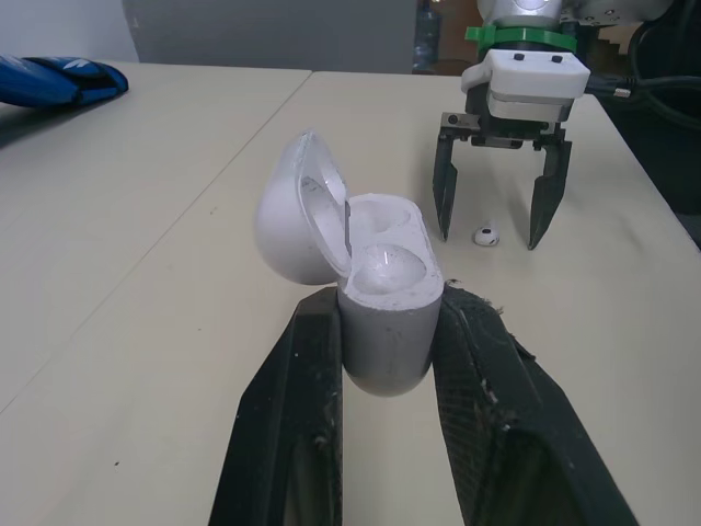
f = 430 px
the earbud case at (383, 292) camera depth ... 3.2 in.
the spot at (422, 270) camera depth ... 3.4 in.
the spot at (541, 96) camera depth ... 9.3 in.
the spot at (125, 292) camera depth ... 11.3 in.
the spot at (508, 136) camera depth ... 11.0 in.
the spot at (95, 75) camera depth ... 22.1 in.
